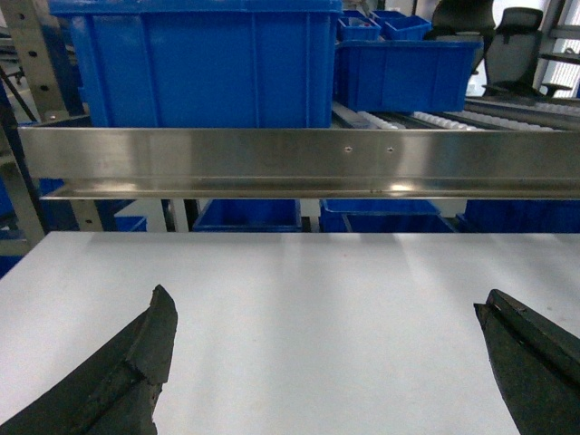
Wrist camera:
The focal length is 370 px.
### what is distance of the point at x=381, y=78 to the camera
Report lengths in cm. Return JSON.
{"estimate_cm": 95.6}

### What's farther from the viewpoint: the point at x=285, y=43 or the point at x=432, y=58? Return JSON.
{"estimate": "point at x=432, y=58"}

### depth from camera for the point at x=514, y=401
Report lengths in cm. Return JSON.
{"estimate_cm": 8.8}

### Does the point at x=525, y=309 or the point at x=363, y=245 sit farther from the camera? Return JSON.
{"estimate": "point at x=363, y=245"}

### Find the distance between the point at x=442, y=254 and the camera. Report lengths in cm. Return JSON.
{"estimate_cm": 57.3}

### how far the point at x=285, y=43 from the point at x=525, y=309
Report lengths in cm. Return JSON.
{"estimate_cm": 44.5}

### What is the true 3D distance from the point at x=381, y=78 to the point at x=363, y=245 in cm? Return JSON.
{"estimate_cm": 56.8}

